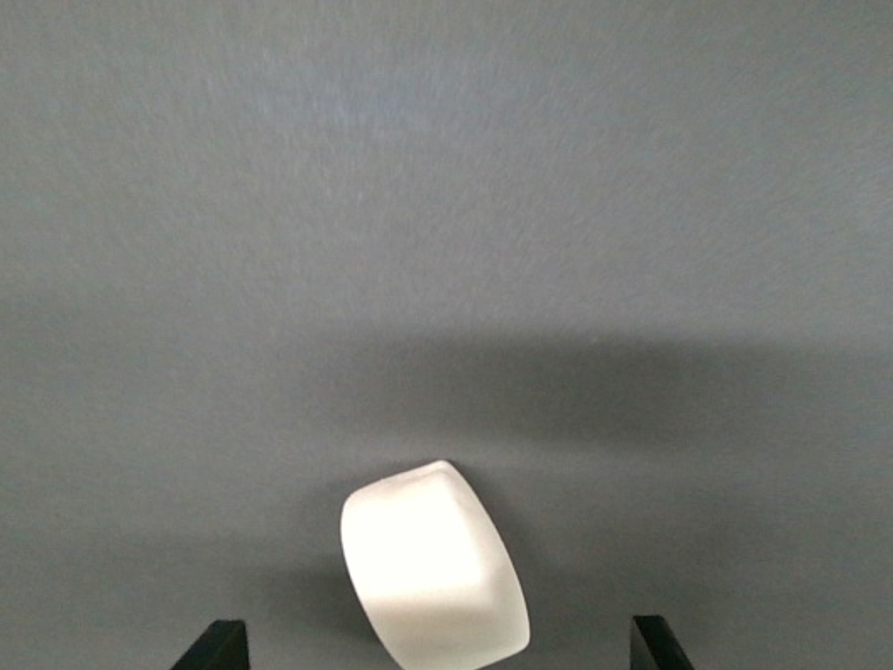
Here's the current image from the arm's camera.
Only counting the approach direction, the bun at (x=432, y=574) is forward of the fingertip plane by 0.8 centimetres.
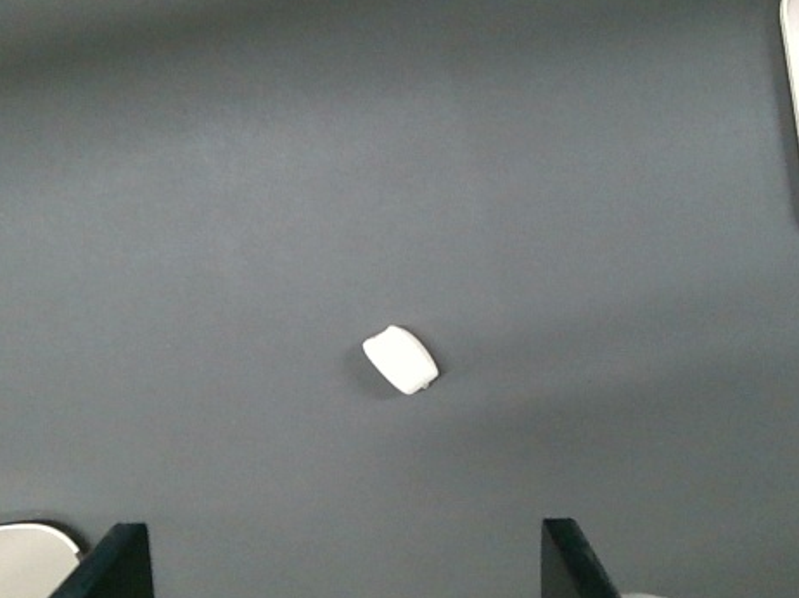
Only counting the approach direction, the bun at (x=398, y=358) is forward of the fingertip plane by 38.6 centimetres.
